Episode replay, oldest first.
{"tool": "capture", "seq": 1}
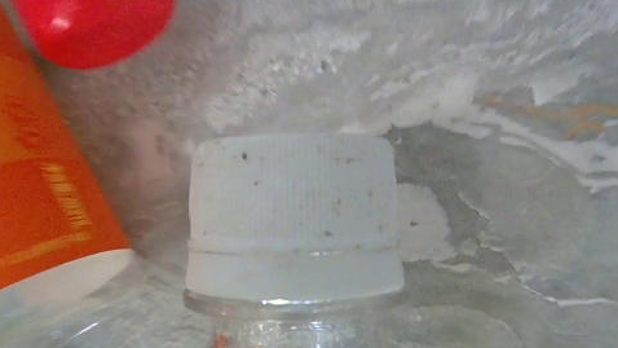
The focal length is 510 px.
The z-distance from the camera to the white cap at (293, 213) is 2.9 inches.
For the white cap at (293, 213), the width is 1.3 inches.
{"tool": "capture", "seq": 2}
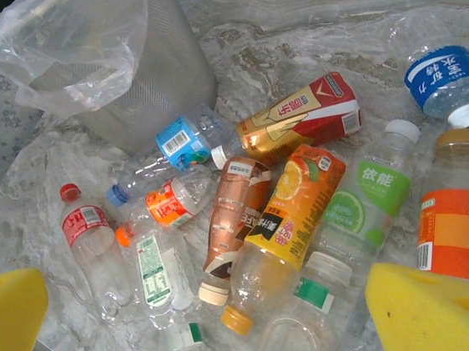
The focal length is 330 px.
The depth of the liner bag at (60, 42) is 11.8 inches.
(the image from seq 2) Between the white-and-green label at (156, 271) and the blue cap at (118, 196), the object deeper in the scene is the blue cap.
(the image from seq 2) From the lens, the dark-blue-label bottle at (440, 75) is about 12.7 inches away.
